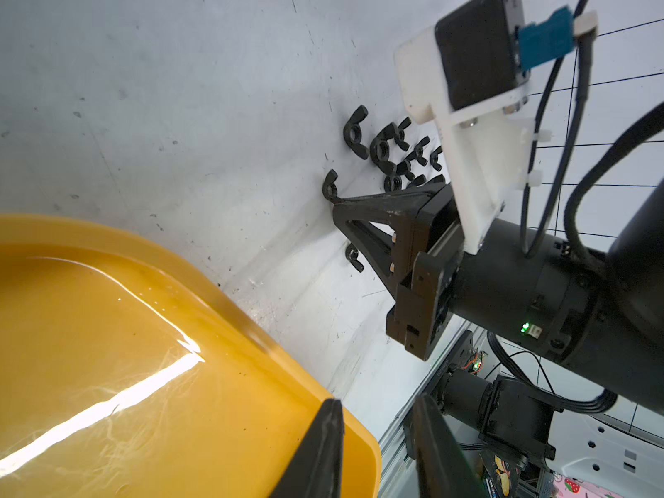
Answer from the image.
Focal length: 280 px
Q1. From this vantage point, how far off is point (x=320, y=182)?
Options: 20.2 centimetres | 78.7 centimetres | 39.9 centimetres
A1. 20.2 centimetres

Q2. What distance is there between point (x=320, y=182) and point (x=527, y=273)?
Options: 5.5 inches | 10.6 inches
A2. 5.5 inches

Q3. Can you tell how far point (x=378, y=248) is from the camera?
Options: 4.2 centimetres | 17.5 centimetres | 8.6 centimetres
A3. 17.5 centimetres

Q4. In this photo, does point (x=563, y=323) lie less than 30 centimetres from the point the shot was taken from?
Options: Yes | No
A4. Yes

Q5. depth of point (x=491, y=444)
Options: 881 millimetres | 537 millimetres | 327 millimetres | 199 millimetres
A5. 327 millimetres

